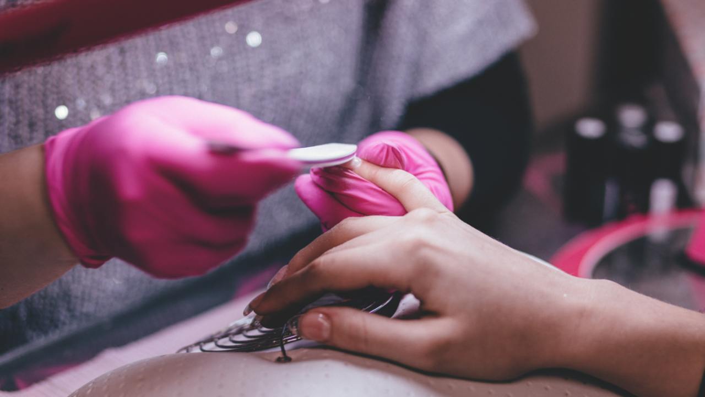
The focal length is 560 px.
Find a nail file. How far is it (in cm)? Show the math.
Pixel: (304, 153)
Edges: (208, 145), (353, 155)
Apparent size = √((353 − 208)² + (155 − 145)²) = 145 px
Real size ≈ 8.1 cm
Depth = focal length × real size / apparent size = 560 × 8.1 / 145 = 31.3 cm
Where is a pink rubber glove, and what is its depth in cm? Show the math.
Pixel: (165, 183)
Edges: (50, 203), (298, 162)
Apparent size = √((298 − 50)² + (203 − 162)²) = 251 px
Real size ≈ 12.1 cm
Depth = focal length × real size / apparent size = 560 × 12.1 / 251 = 27.0 cm
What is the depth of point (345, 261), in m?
0.316
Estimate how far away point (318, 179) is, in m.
0.361
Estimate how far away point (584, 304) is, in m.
0.334
